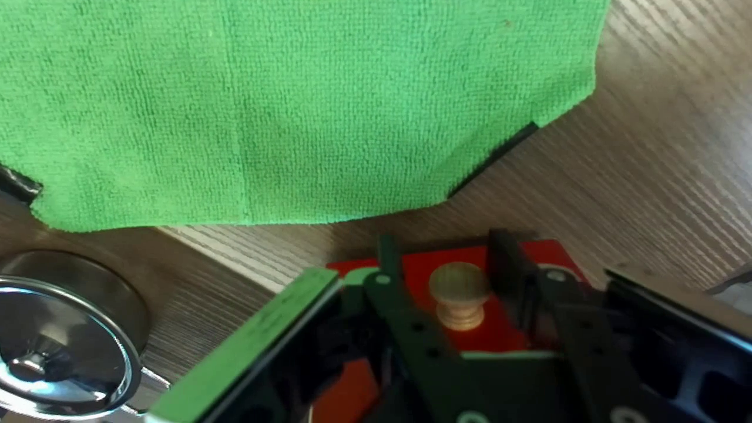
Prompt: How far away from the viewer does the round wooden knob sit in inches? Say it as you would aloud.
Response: seven inches

